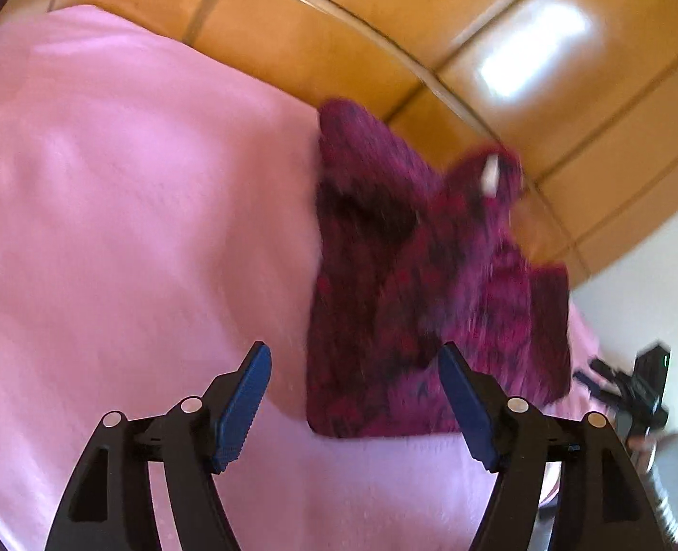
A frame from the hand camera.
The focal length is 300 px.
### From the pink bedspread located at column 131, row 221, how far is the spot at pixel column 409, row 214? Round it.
Approximately 21 centimetres.

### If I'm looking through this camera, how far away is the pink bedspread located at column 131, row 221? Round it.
Approximately 14 centimetres.

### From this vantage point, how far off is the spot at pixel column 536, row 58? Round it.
Approximately 34 centimetres.

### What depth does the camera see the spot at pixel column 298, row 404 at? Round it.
Approximately 15 centimetres.

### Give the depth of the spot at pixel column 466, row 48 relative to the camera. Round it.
Approximately 35 centimetres.

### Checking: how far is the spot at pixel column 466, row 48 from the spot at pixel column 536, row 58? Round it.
Approximately 15 centimetres.

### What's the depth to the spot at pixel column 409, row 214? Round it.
Approximately 24 centimetres.

